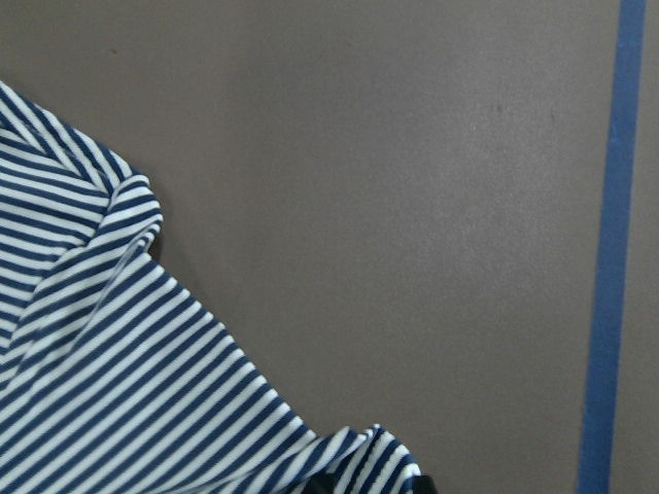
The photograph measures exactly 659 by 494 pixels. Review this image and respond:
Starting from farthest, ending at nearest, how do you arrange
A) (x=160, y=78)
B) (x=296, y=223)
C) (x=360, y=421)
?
(x=160, y=78), (x=296, y=223), (x=360, y=421)

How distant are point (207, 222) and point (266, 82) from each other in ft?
0.218

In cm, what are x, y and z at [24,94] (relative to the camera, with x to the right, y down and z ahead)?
(-13.5, -6.7, 21.0)

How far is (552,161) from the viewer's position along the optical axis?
187mm

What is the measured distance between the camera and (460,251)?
178 millimetres

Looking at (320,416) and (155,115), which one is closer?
(320,416)

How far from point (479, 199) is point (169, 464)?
0.147m

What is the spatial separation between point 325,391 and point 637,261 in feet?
0.402

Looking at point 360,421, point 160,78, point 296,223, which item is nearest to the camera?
point 360,421

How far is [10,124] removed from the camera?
0.197m

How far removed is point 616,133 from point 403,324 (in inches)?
4.52

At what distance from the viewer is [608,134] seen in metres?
0.188

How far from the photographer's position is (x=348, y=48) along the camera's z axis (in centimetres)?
20.7

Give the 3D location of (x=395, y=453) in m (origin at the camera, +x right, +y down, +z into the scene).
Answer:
(0.021, 0.068, 0.155)

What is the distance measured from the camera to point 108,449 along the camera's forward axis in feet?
0.532

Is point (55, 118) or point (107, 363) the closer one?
point (107, 363)

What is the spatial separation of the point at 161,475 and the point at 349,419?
0.066 metres

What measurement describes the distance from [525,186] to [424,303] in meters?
0.061

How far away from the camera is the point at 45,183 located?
192mm

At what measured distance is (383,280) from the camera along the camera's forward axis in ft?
0.580

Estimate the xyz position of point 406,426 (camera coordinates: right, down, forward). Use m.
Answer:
(0.026, 0.062, 0.162)

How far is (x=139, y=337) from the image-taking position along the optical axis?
17.0cm

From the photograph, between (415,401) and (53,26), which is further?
(53,26)
